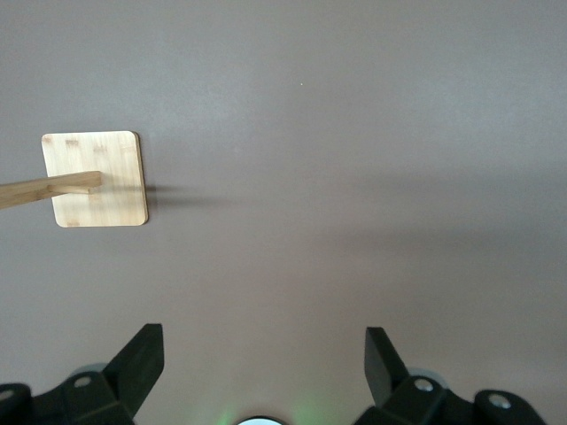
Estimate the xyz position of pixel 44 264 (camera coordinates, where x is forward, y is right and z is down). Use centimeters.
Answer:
(62.5, -44.4, 8.8)

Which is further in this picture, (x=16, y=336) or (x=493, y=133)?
(x=16, y=336)

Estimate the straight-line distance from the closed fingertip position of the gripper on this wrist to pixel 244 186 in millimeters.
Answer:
439

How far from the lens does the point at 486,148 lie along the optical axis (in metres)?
0.562

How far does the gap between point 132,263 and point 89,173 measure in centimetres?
17.4

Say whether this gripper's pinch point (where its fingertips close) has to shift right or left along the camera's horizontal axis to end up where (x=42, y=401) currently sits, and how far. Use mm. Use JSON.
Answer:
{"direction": "left", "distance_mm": 64}

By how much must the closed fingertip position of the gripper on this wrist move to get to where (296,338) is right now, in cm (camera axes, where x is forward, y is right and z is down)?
(48.2, 2.9, 16.8)

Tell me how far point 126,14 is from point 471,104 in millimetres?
563

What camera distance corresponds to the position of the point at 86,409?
89 millimetres

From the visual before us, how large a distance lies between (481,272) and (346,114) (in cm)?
36.8

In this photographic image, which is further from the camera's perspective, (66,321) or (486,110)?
(66,321)

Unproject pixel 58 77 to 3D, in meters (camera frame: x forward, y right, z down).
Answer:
(0.552, -0.370, -0.225)

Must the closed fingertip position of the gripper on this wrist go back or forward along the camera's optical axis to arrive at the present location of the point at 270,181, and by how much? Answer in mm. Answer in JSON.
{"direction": "forward", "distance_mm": 417}

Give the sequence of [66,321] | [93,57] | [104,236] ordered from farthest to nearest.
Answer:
[66,321], [104,236], [93,57]

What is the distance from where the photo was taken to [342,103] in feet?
1.806

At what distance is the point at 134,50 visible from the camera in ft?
1.773

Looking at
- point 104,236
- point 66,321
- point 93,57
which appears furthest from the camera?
point 66,321

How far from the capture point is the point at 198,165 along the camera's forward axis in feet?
1.898

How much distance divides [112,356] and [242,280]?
30.8 cm

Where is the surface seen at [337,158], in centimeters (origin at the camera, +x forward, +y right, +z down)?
(57.0, 8.4, -9.7)

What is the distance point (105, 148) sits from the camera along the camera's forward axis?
566mm

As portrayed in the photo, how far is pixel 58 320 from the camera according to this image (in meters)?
0.650

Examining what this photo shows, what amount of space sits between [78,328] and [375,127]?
658 millimetres

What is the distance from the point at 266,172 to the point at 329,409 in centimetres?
48.5

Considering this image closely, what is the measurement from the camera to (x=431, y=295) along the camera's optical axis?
2.034ft

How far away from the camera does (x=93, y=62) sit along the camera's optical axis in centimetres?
54.6
